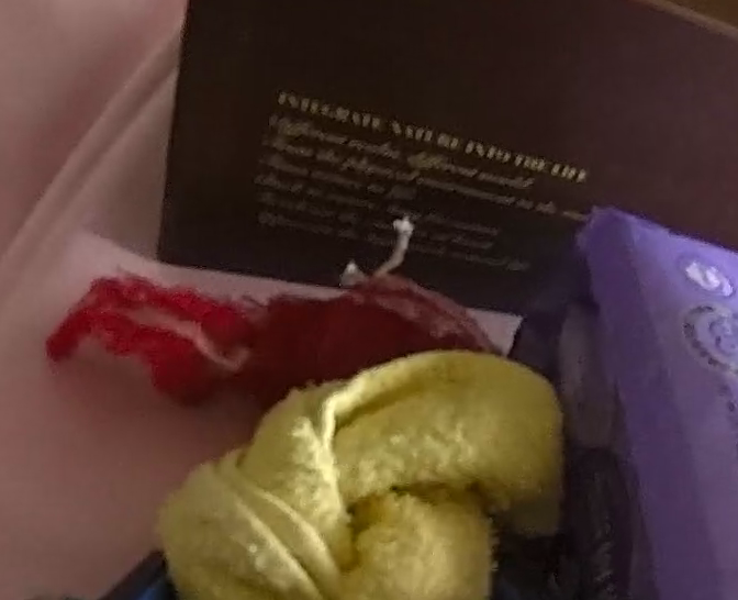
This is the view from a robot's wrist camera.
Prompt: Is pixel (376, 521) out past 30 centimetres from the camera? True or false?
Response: False.

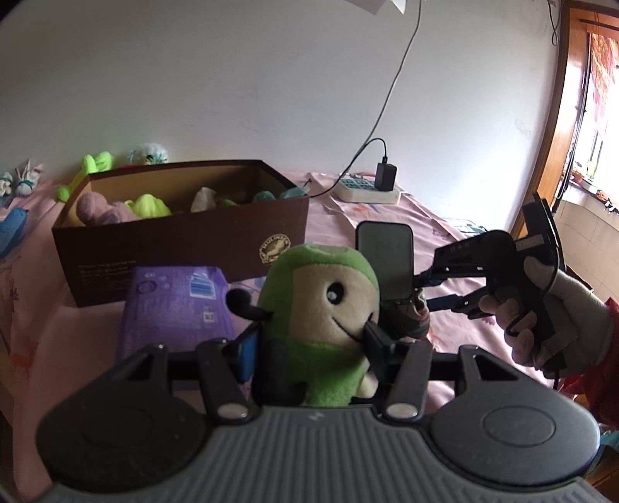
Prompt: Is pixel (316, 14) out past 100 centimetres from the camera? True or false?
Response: False.

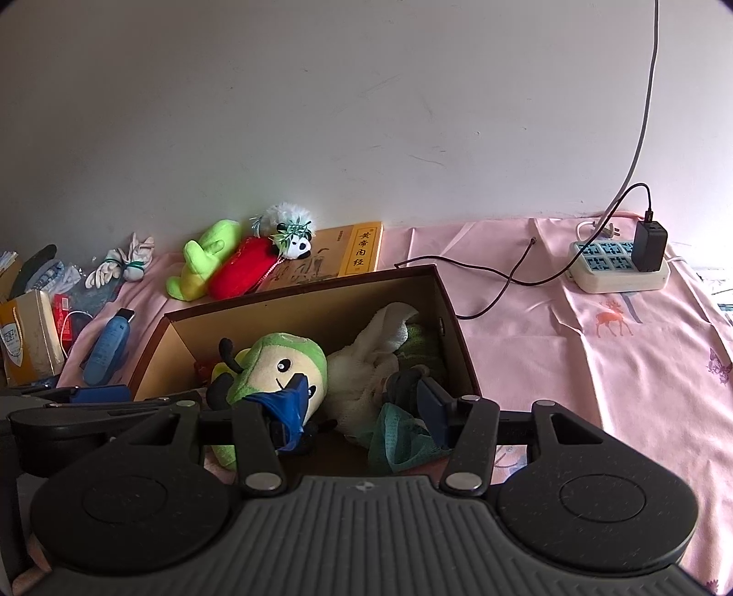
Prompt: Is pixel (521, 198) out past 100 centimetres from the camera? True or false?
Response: False.

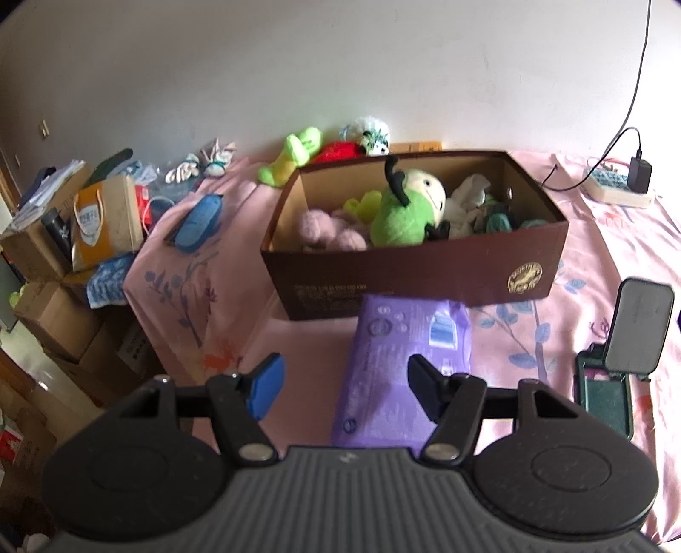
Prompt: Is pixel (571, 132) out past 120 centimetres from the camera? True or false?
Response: False.

